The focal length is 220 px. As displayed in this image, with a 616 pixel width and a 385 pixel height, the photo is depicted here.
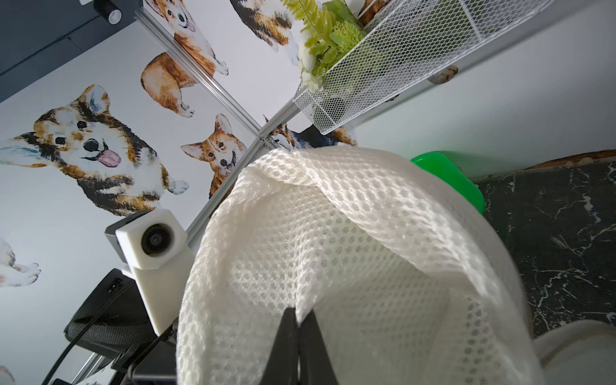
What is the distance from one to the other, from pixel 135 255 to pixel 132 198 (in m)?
0.623

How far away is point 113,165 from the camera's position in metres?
0.637

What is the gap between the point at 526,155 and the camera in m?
0.469

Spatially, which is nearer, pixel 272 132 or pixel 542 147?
pixel 542 147

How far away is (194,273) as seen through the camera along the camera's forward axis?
0.099 metres

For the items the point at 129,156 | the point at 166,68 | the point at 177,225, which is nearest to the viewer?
the point at 177,225

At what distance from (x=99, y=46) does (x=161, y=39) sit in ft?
0.580

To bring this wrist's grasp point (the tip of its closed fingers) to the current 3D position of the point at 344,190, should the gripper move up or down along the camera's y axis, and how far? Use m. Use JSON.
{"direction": "up", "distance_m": 0.052}

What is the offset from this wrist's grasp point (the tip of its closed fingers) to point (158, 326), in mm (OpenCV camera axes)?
(-111, 45, 73)

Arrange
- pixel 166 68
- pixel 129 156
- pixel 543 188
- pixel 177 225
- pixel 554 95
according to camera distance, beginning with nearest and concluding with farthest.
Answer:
pixel 177 225, pixel 554 95, pixel 543 188, pixel 129 156, pixel 166 68

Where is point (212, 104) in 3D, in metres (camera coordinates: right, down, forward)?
(-0.328, -0.319, 0.814)

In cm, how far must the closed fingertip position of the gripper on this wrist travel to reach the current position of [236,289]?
3.2

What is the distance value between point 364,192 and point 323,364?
57 mm

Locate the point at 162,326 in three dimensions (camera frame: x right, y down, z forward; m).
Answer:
(-0.108, 0.097, 0.171)

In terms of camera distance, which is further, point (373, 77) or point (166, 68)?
point (166, 68)

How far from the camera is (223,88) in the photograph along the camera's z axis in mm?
812

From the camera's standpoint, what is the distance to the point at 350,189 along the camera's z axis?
91 millimetres

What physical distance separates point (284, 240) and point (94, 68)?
88.9 cm

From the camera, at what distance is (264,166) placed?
0.109 meters

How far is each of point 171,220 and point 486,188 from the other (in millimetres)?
640

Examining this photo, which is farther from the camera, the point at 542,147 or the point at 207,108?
the point at 207,108

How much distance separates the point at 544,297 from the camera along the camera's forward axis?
336 millimetres

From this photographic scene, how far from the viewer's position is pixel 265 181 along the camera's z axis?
4.30 inches

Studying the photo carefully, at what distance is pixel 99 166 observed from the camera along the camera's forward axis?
24.48 inches

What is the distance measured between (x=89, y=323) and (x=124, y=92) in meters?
0.715

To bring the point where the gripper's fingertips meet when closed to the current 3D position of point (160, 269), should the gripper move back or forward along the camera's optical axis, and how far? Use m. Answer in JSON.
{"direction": "forward", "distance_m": 0.080}

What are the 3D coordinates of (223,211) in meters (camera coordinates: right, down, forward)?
(-0.037, 0.007, 0.106)
